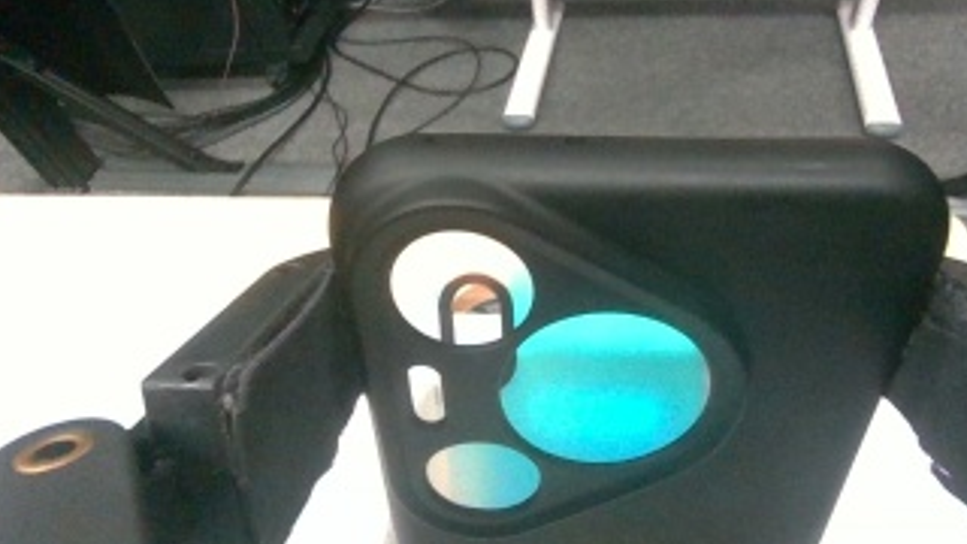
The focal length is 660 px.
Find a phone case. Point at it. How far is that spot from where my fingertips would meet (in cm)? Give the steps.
Where the fingertips would meet: at (606, 287), depth ≈ 11.2 cm
Phone case: at (642, 388), depth ≈ 8.9 cm
Forward = object depth - fingertip depth = 8.9 - 11.2 = -2.3 cm
Right of the fingertips ≈ 0.3 cm
Down from the fingertips ≈ 1.2 cm
Total distance = √(forward² + right² + down²) = √((-2.3)² + 0.3² + 1.2²) = 2.6 cm
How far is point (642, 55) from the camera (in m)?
1.583
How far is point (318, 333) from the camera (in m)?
0.082
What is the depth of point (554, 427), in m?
0.092
